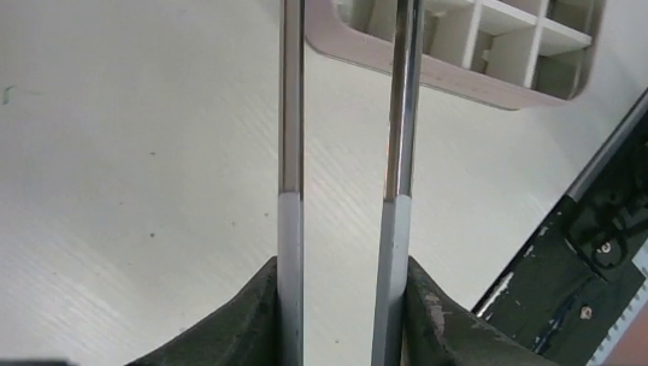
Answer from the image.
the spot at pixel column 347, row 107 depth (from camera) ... 0.336 m
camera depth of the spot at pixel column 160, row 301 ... 0.307 m
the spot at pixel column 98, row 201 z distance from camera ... 0.294 m
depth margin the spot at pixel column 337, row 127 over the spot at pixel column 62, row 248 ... 0.046 m
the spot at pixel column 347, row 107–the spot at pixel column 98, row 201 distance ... 0.158 m
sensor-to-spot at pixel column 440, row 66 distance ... 0.300 m
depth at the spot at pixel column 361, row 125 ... 0.340 m
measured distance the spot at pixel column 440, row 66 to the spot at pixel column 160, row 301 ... 0.212 m
